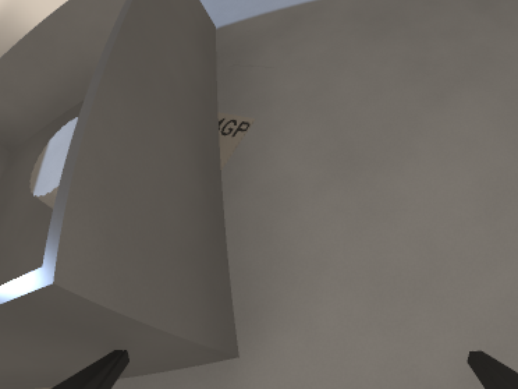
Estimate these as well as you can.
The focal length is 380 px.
how far forward along the gripper's axis is the point at (x=265, y=279) relative to the finger tips
Measure in mm. No need to be exact. -> 43 mm
how far forward along the gripper's axis is the point at (x=202, y=92) relative to the finger tips
Measure in mm. No need to be exact. -> 102 mm
how far forward along the gripper's axis is the point at (x=515, y=57) relative to the finger tips
Measure in mm. No need to be exact. -> 76 mm
Determine the vertical component, in the gripper camera image, of the bin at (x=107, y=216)'s offset from the gripper's pointing line. Measure in mm. No need to be exact. -> 43 mm up
